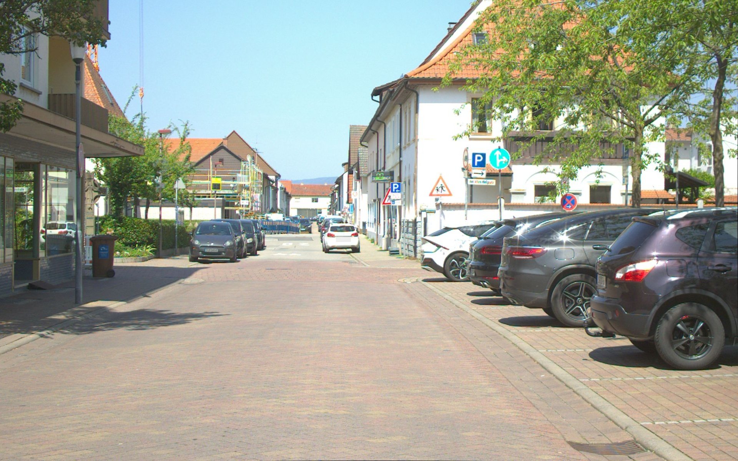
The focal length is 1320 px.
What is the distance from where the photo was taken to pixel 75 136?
89.6 ft

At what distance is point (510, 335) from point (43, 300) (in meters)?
9.95

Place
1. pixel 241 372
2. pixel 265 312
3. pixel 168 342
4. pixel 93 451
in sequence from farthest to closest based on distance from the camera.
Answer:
pixel 265 312 > pixel 168 342 > pixel 241 372 > pixel 93 451

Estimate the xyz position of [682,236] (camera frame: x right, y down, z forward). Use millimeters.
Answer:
(3171, 108, 13202)

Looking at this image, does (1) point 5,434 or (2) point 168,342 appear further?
(2) point 168,342

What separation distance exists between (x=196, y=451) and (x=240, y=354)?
20.4 feet

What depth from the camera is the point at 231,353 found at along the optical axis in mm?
14551

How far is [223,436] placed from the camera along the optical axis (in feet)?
29.7

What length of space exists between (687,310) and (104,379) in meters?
5.73

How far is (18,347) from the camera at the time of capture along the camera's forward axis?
613 inches

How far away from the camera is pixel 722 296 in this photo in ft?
42.3

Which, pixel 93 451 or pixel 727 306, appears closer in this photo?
pixel 93 451

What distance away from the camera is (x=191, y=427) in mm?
9490

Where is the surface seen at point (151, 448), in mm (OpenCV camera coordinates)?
(-1399, 1442, 8567)

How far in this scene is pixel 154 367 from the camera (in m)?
13.5

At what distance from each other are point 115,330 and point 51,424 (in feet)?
27.5

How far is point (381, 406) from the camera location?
35.3 feet

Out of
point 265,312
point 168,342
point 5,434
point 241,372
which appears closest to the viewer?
point 5,434

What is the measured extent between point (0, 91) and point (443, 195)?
94.3ft

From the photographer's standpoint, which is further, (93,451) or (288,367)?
(288,367)

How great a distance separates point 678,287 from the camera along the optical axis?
13.0 m

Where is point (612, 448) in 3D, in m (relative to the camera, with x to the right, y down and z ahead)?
(1.77, 1.60, 9.51)

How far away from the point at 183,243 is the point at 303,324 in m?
35.4
